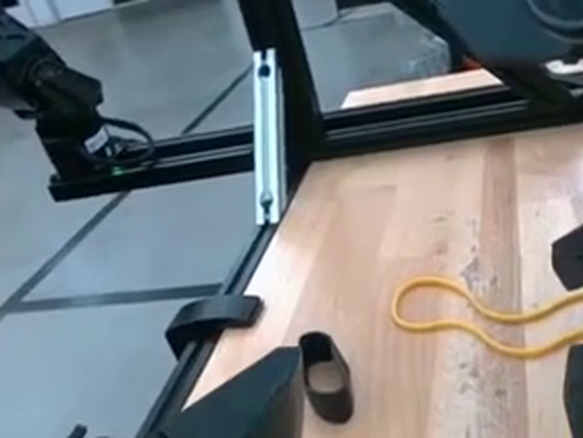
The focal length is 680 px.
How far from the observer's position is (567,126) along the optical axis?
1.802ft

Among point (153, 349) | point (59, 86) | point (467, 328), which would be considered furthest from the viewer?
point (153, 349)

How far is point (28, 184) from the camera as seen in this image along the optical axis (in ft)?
11.902

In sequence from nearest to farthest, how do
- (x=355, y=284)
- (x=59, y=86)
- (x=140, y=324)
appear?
(x=355, y=284), (x=59, y=86), (x=140, y=324)

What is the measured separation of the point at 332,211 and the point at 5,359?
6.236 ft

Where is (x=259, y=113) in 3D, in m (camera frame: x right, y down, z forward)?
(-0.025, -0.087, 0.578)

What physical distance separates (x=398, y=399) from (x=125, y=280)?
2.155m

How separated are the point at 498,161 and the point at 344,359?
248mm

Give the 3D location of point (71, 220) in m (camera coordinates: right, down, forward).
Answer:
(-0.936, 0.010, 3.035)

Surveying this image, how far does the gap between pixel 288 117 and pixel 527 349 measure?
0.339 metres

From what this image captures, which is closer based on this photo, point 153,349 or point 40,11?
point 153,349

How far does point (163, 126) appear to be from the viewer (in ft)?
10.764

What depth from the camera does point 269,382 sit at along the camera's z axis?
0.292ft

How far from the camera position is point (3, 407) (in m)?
1.921

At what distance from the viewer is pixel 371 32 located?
3827mm

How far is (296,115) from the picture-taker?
0.608 m

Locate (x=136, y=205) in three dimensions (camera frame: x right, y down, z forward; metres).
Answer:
(-0.652, -0.053, 2.984)

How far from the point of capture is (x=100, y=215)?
2968 mm

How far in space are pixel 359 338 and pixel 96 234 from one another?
2572 millimetres

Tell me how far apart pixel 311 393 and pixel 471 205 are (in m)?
0.214

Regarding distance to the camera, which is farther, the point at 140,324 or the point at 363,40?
the point at 363,40

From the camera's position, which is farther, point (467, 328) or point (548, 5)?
point (467, 328)

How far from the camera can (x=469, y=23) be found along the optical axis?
8.86 inches
